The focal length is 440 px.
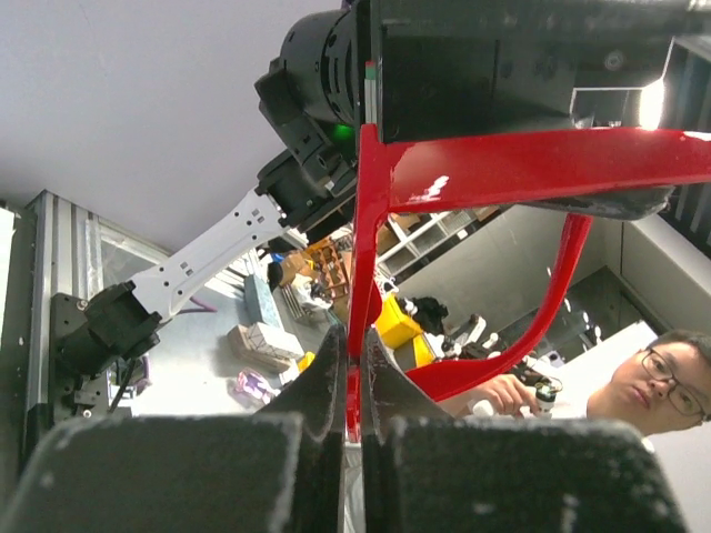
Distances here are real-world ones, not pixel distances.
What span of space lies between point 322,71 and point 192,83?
0.518 meters

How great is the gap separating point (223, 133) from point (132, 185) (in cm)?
17.8

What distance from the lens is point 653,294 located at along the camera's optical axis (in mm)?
3884

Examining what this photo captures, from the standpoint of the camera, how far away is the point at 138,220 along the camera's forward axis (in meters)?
0.785

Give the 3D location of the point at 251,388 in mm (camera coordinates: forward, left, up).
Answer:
(804, 200, -220)

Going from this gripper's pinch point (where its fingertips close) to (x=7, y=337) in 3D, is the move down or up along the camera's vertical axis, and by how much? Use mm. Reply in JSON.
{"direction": "down", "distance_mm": 61}

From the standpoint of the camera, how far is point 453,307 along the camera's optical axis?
4.016 metres

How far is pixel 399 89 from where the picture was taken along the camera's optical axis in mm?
124

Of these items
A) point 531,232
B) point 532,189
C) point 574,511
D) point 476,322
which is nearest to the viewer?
point 574,511

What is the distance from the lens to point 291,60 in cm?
24.1

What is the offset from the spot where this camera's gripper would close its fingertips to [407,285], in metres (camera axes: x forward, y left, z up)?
(3.550, -0.410, -0.119)

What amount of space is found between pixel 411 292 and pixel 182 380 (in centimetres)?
315.0

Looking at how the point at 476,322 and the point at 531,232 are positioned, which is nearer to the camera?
the point at 476,322

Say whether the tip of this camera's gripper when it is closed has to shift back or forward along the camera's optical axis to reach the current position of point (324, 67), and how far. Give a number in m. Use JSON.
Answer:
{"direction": "forward", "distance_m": 0.058}

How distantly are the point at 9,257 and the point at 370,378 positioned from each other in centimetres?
66.3

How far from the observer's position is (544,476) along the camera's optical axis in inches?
1.23

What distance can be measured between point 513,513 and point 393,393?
0.181ft

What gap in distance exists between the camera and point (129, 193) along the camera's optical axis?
0.736 meters

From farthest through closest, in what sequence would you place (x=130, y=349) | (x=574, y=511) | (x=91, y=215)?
1. (x=91, y=215)
2. (x=130, y=349)
3. (x=574, y=511)

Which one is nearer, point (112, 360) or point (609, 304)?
point (112, 360)

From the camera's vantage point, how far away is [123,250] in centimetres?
76.3

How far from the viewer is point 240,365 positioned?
2.732 ft

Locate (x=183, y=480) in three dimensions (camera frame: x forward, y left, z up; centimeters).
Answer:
(3.1, 1.3, -1.5)

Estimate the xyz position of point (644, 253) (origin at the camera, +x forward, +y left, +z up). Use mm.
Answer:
(3782, -2512, 141)

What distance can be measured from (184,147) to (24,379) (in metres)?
0.408

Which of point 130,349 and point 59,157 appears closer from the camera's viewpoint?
point 130,349

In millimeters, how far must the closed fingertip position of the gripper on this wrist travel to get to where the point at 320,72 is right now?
134
